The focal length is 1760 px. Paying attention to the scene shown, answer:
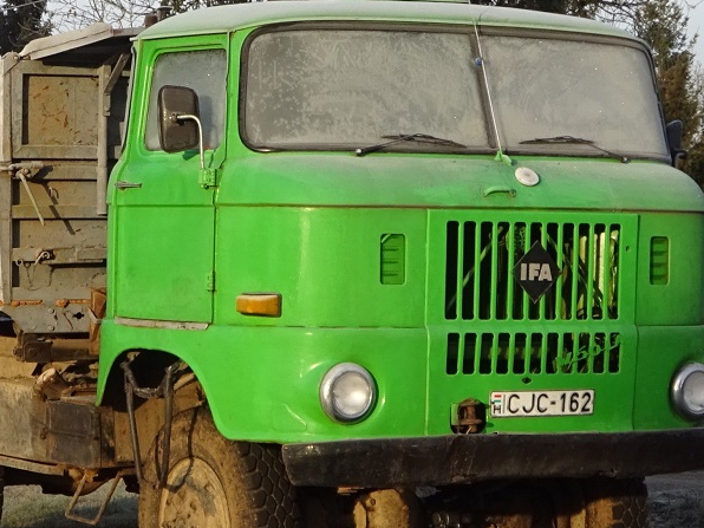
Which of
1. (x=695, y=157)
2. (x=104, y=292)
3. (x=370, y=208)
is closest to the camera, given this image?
(x=370, y=208)

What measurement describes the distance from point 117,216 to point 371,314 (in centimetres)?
169

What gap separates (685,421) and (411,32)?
2036 millimetres

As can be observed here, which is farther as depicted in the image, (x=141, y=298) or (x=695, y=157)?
(x=695, y=157)

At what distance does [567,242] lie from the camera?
7236 mm

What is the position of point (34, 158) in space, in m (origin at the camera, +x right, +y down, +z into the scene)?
(-1.63, -0.54, 8.98)

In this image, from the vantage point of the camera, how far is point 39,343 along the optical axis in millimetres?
8719

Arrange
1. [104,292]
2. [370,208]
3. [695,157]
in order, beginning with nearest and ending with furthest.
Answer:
1. [370,208]
2. [104,292]
3. [695,157]

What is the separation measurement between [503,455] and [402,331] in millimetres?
655

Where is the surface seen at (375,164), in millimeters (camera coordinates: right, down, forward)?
(93, -402, 7134)

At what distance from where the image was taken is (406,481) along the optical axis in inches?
274

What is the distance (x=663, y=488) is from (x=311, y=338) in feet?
17.4

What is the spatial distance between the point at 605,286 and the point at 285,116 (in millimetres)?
1506

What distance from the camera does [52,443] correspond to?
8.72 m

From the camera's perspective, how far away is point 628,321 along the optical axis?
24.2 ft

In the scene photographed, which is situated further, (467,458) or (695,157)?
(695,157)

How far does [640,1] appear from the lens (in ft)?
116

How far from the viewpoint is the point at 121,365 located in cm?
807

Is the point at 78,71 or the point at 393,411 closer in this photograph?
the point at 393,411

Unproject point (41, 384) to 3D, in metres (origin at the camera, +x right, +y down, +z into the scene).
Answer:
(-1.56, 0.61, 8.78)

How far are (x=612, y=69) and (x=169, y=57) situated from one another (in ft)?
6.62

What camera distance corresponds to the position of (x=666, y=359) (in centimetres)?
750

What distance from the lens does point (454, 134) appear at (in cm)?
750
